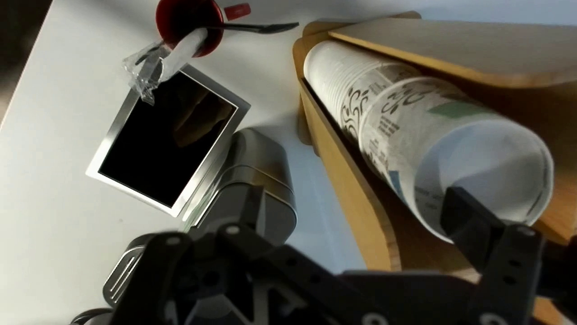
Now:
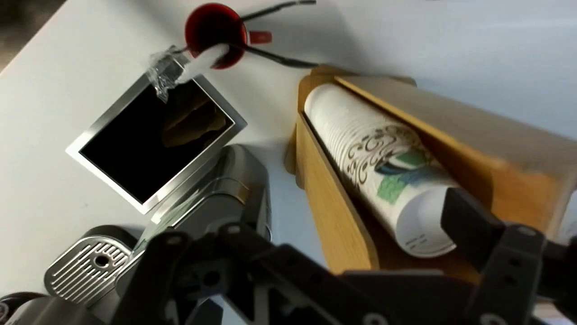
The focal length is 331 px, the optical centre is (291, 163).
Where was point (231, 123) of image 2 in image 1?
[235, 108]
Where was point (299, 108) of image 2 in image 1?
[299, 74]
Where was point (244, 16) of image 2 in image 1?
out of view
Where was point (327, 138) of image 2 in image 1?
[327, 100]
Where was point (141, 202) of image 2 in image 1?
[169, 206]
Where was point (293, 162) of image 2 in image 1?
[307, 132]
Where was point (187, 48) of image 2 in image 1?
[163, 42]
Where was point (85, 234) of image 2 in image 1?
[128, 247]
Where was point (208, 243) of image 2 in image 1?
on the gripper
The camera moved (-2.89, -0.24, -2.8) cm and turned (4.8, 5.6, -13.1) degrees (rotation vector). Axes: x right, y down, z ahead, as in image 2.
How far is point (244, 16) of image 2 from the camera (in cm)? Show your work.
Same point in image 1: out of view, so can't triangulate
Depth by eye ≈ 57.3 cm
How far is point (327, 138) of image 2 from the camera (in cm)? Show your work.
Same point in image 1: (327, 100)
Lens distortion: small
Without the rotation = (327, 100) rotated by (-4.8, -5.6, 13.1) degrees = (304, 134)
Disparity in x = 304 - 327 = -23 px
Pixels from centre = 304 - 291 = 13 px
Depth = (focal length * move right - pixels from centre * move ahead) / disparity = (331 * (-2.89) - 13 * (-2.8)) / (-23) = (-956.59 - (-36.4)) / (-23) = -920.19 / (-23) = 40.0 cm
